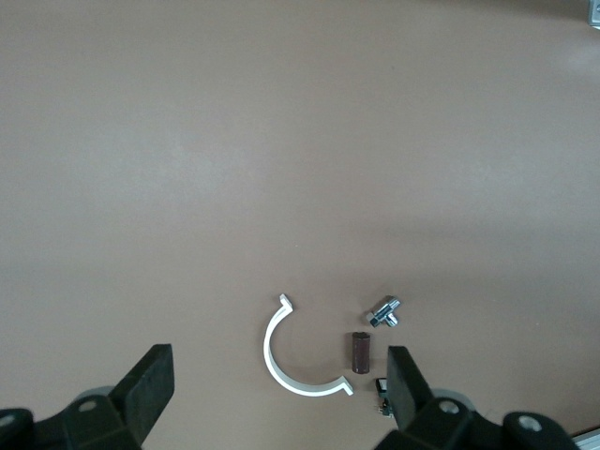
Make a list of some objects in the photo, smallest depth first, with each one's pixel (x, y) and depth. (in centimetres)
dark brown cylinder: [361, 340], 58.4 cm
silver metal pipe fitting: [384, 314], 58.7 cm
white curved plastic part: [340, 383], 60.2 cm

